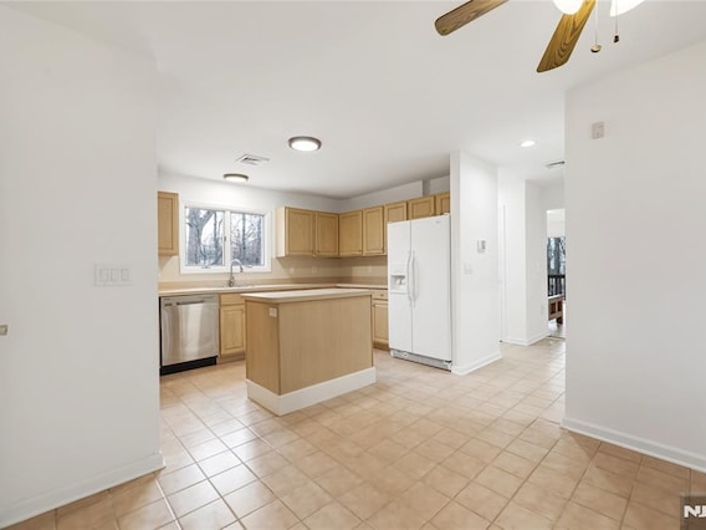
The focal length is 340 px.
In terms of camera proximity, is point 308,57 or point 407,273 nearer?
point 308,57

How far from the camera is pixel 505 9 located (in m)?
1.69

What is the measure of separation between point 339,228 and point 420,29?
4451 mm

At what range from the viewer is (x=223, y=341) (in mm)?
4478

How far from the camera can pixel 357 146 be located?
3.70 m

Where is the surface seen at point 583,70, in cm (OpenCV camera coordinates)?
(156, -132, 223)

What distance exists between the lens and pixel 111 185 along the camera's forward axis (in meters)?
1.98

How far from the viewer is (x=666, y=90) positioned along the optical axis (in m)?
2.07

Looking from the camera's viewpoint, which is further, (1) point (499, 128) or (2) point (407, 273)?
(2) point (407, 273)

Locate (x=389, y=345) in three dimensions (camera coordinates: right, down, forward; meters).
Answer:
(0.51, 1.10, 4.59)

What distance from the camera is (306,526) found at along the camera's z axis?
1.58 meters

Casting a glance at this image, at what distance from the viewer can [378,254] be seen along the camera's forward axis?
5.50m

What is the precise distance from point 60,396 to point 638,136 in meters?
3.78

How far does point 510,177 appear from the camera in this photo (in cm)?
511

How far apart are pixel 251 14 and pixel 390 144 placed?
6.92ft

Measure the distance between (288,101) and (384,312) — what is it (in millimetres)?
3110

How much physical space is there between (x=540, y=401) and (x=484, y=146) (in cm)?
265

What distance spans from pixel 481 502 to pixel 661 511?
87 centimetres

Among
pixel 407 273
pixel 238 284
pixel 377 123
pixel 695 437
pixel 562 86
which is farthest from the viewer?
pixel 238 284

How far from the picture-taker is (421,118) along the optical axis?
299 centimetres

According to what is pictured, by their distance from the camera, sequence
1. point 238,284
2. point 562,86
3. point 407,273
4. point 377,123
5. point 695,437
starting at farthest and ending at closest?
point 238,284, point 407,273, point 377,123, point 562,86, point 695,437

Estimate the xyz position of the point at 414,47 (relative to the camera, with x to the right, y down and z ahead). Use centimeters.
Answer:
(37, -131, 201)

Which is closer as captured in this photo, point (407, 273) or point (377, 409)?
point (377, 409)
